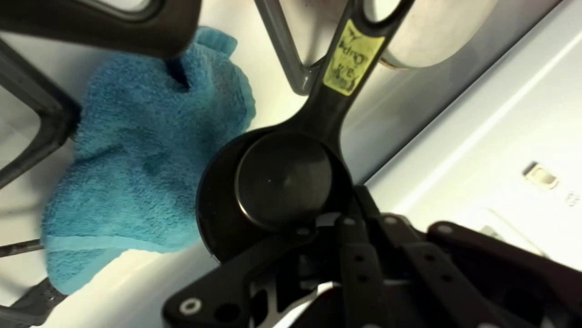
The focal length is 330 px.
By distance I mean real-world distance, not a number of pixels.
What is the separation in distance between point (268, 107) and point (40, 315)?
240 mm

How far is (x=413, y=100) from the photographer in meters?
0.353

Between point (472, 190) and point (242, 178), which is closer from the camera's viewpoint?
point (242, 178)

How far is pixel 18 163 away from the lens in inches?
7.34

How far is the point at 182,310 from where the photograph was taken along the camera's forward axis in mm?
83

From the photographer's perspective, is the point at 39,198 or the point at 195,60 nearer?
the point at 195,60

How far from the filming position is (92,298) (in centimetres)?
28.6

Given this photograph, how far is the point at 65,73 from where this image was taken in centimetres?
19.7

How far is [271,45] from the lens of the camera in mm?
270

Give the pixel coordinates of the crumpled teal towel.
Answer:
[149,151]

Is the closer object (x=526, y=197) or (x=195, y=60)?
(x=195, y=60)

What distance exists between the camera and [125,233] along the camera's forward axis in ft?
0.667

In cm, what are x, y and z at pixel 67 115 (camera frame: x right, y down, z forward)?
(-13.8, -3.1, 20.4)

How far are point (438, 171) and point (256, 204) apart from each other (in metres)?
0.152

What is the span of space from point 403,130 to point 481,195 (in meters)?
0.111

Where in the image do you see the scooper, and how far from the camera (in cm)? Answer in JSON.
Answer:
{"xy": [291, 177], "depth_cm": 16.8}

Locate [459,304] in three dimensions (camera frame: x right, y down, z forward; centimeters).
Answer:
(3.8, 3.2, 7.7)

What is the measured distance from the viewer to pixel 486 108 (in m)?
0.266

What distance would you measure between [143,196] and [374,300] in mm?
159
